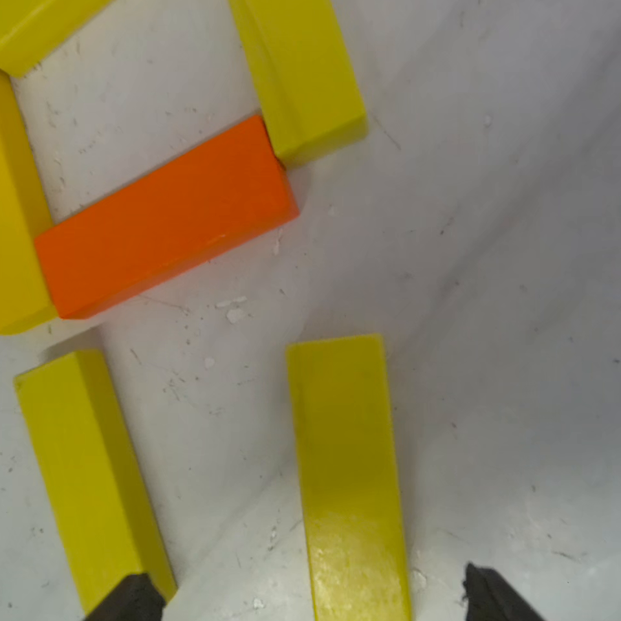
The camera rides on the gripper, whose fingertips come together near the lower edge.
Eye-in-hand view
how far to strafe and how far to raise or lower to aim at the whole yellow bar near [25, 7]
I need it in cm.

Getting the TCP in line with the whole yellow bar near [25, 7] takes 9.8 centimetres to the left and 12.0 centimetres up.

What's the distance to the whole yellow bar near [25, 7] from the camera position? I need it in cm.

The whole yellow bar near [25, 7] is at a depth of 14.9 centimetres.

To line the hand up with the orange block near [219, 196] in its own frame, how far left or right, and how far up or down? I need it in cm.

The alignment correction needed for the orange block near [219, 196] in the gripper's frame is 2.8 centimetres to the left and 6.8 centimetres up.

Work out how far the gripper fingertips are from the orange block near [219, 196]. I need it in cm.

The distance from the fingertips to the orange block near [219, 196] is 10.7 centimetres.

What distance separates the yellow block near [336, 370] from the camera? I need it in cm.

Seen from the camera, the yellow block near [336, 370] lies at a depth of 12.7 centimetres.

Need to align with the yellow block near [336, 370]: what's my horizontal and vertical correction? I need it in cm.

Aligning the claw with the yellow block near [336, 370] in the gripper's frame takes 0.8 centimetres to the right and 2.6 centimetres up.

